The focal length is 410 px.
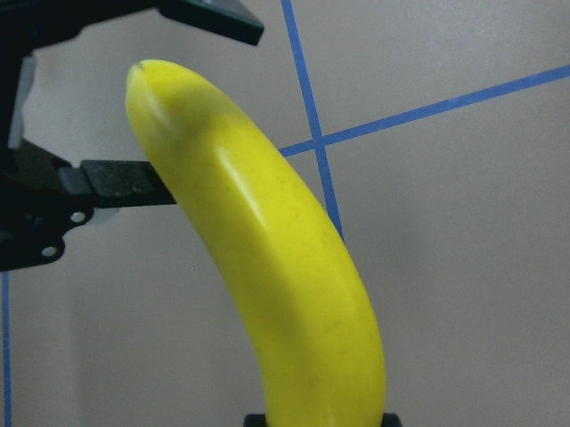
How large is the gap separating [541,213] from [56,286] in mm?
494

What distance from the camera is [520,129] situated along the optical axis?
349 millimetres

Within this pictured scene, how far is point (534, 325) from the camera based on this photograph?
323mm

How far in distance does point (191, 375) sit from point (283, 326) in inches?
12.55

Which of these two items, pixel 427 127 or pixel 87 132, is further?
pixel 87 132

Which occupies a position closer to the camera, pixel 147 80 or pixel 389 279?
pixel 147 80

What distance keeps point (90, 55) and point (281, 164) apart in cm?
47.2

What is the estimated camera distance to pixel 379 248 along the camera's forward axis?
1.206 ft

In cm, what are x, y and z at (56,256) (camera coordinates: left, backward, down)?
(9.2, -16.5, 1.8)

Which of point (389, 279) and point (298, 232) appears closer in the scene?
point (298, 232)

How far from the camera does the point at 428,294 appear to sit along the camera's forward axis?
34.9 centimetres

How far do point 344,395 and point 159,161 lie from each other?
9.8 centimetres

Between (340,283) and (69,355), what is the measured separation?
1.409ft

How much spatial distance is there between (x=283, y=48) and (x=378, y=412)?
1.258 feet

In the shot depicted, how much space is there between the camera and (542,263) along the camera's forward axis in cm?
32.8

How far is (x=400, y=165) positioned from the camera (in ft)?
1.227

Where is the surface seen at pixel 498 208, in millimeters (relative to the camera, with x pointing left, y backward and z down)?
(-179, -344, -3)

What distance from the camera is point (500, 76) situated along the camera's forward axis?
360 millimetres

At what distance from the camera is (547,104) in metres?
0.346

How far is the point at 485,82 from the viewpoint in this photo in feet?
1.193

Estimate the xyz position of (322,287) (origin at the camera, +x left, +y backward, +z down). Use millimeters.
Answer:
(-11, -122, 22)

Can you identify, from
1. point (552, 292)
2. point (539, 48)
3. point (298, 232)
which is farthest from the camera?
point (539, 48)

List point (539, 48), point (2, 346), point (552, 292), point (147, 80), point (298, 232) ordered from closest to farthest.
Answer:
point (298, 232) → point (147, 80) → point (552, 292) → point (539, 48) → point (2, 346)
